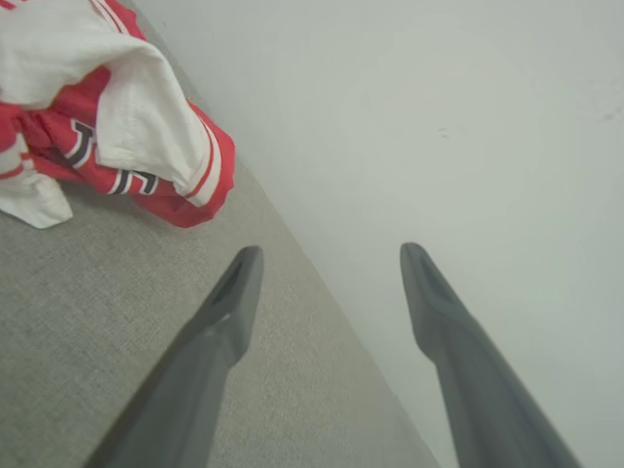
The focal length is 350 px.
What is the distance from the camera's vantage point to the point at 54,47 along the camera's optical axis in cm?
15.2

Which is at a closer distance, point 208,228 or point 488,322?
point 208,228

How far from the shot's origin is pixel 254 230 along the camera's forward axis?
1.241 feet

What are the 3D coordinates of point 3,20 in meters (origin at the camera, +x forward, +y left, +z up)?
(0.154, 0.136, 0.094)

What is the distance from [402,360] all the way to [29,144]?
0.76 meters

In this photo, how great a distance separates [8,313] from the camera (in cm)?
16.3

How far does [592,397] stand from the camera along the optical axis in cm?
72.2

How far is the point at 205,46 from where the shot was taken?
0.59m

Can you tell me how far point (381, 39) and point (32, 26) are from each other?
0.50m

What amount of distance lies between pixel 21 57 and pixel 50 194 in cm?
6.8

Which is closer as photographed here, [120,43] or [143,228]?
[120,43]

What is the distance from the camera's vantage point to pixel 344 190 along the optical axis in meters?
0.64

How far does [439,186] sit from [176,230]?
18.90 inches

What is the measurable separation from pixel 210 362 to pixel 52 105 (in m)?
0.17

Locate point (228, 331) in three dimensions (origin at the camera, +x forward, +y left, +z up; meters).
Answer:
(0.080, 0.019, -0.022)

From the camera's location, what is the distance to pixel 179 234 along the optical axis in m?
0.28

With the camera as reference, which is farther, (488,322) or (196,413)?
(488,322)

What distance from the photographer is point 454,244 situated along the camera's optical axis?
0.65 m

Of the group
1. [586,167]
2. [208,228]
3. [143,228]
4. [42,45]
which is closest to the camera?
[42,45]

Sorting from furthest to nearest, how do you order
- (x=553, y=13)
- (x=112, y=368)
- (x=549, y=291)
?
1. (x=549, y=291)
2. (x=553, y=13)
3. (x=112, y=368)

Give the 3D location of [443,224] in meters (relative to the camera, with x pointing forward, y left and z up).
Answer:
(0.634, -0.248, 0.018)

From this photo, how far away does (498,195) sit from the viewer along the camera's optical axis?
59.6 cm

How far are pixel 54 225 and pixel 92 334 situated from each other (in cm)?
6.3
